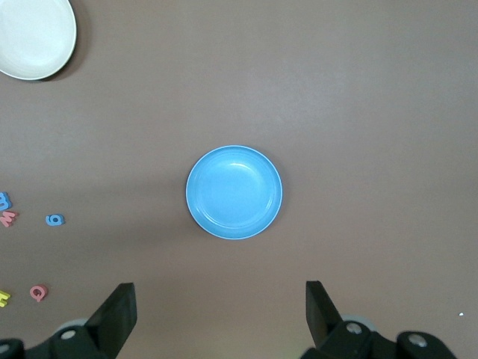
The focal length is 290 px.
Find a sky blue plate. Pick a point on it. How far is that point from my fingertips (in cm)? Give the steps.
Where the fingertips would meet: at (221, 286), depth ≈ 16.4 cm
Sky blue plate: at (234, 186), depth ≈ 61.3 cm
Ahead = object depth − fingertip depth = 61.3 − 16.4 = 44.9 cm
Right of the fingertips ≈ -0.1 cm
Down from the fingertips ≈ -4.7 cm
Total distance = √(ahead² + right² + down²) = √(44.9² + (-0.1)² + (-4.7)²) = 45.1 cm
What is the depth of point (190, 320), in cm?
66.6
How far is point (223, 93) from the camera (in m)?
0.586
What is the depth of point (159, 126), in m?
0.596
